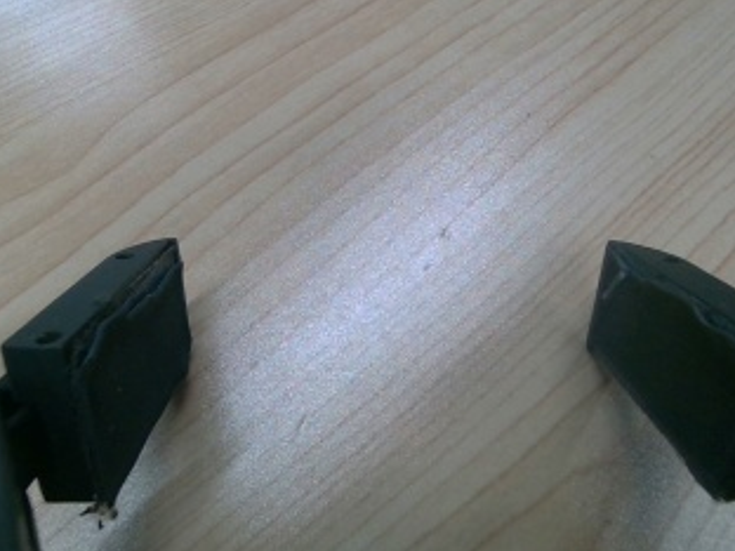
[INFO] estimated depth of the surface at <512, 538>: 0.090 m
[INFO] estimated depth of the surface at <649, 125>: 0.130 m
[INFO] the surface at <274, 361> camera distance: 0.101 m
[INFO] distance the surface at <491, 467> to the surface at <314, 24>: 0.121 m
[INFO] the surface at <491, 467> or the surface at <85, 45> in front: The surface at <491, 467>
[INFO] 3D distance between the surface at <85, 45> and the surface at <389, 472>: 0.133 m
